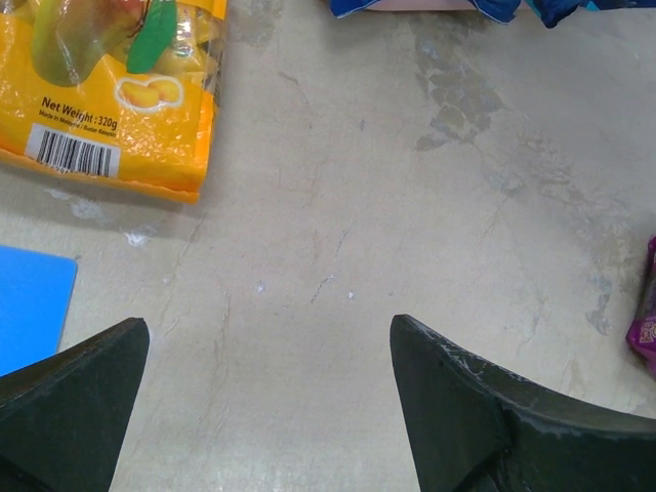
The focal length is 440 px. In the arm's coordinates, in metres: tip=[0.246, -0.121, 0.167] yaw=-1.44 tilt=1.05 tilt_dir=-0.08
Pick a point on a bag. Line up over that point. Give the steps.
Bag: pixel (82, 97)
Spot straight below the gripper: (196, 327)
Offset right in the image ≈ -0.074 m
Offset up in the image ≈ 0.114 m
Image right, in the arm's axes = (cos(yaw), sin(yaw)) = (cos(-1.44), sin(-1.44)) = (0.130, -0.991)
Image up, in the arm's axes = (-sin(yaw), cos(yaw)) = (0.991, 0.130)
Move = offset right × image right + offset up × image up = -0.074 × (0.130, -0.991) + 0.114 × (0.991, 0.130) = (0.103, 0.088) m
Goal = tip + move = (0.246, -0.121) + (0.103, 0.088) = (0.349, -0.033) m
Distance to move = √(0.103² + 0.088²) = 0.135 m
Already lined up (within 0.02 m)? 0.135 ≥ 0.02, so no
